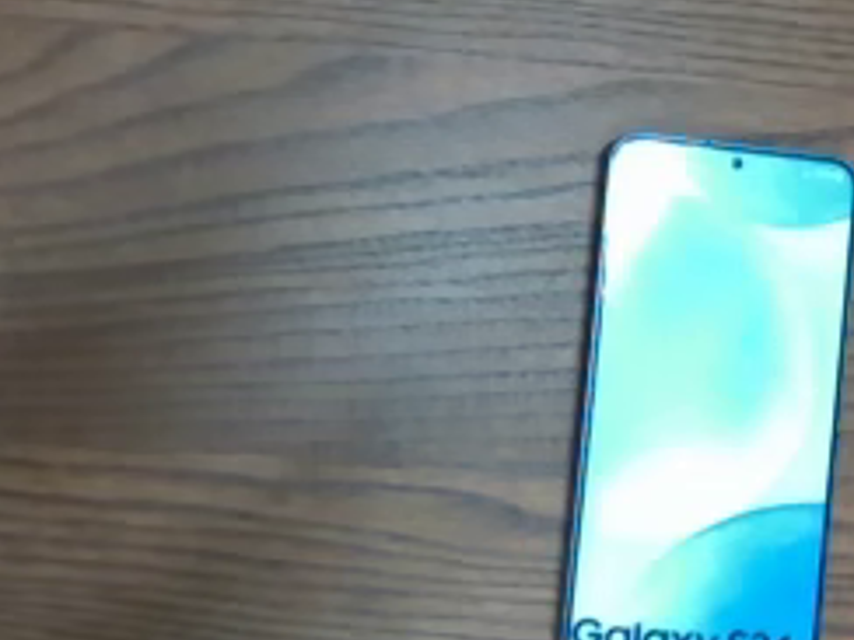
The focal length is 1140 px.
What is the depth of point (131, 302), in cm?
32.3
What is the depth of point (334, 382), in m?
0.33
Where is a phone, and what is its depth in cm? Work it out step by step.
Position in the image: (726, 222)
Endpoints: (585, 404), (836, 427)
Size in the image = √((836 − 585)² + (427 − 404)²) = 252 px
Actual size ≈ 7.4 cm
Depth = focal length × actual size ÷ size in the image = 1140 × 7.4 ÷ 252 = 33.5 cm
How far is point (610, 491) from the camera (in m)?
0.33
